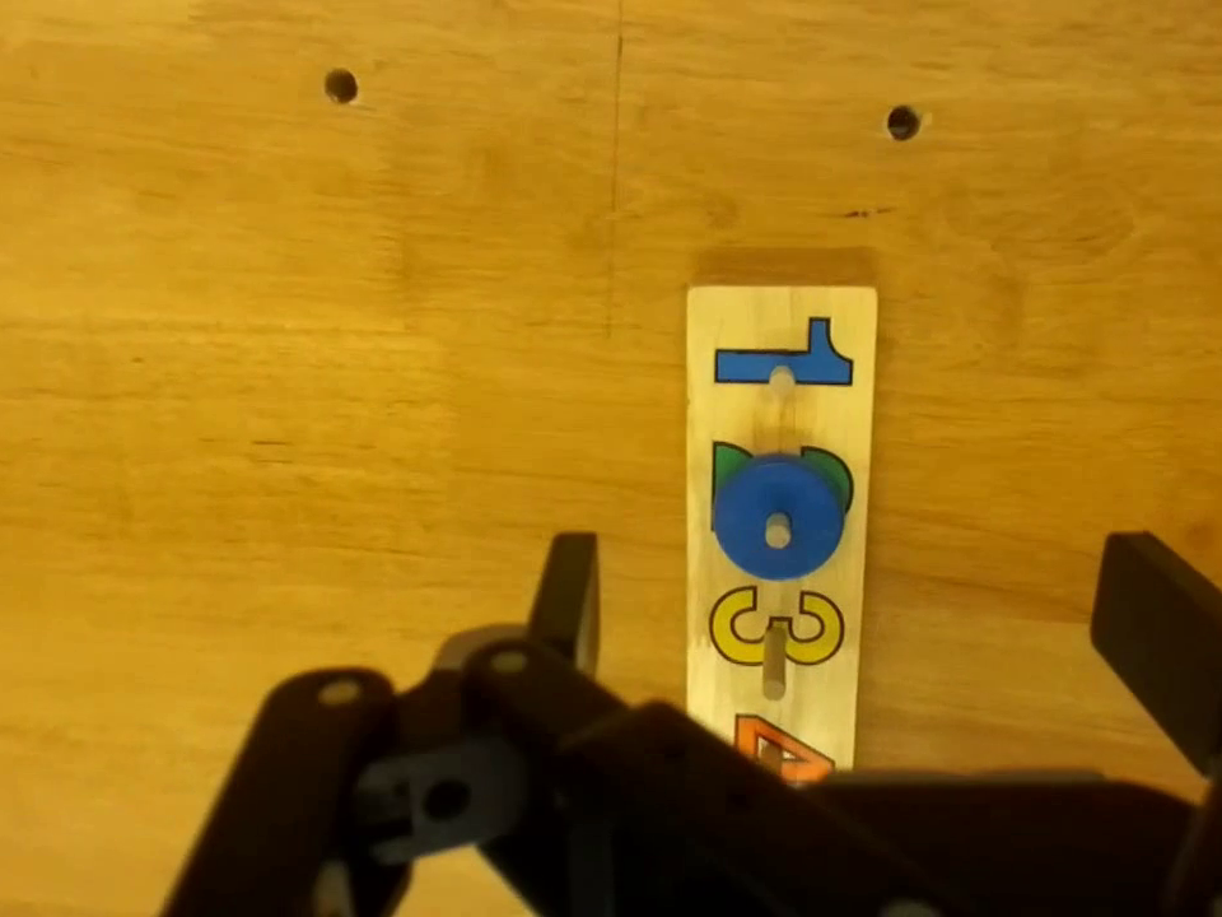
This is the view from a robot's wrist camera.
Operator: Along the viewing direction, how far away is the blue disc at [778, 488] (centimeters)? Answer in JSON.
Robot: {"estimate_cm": 26.8}
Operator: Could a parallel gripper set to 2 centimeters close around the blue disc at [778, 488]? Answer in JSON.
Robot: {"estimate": false}
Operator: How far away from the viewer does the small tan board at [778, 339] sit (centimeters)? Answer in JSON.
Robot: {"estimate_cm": 26.9}
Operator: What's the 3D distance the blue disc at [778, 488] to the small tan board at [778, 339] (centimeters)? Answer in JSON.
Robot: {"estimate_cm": 4.3}
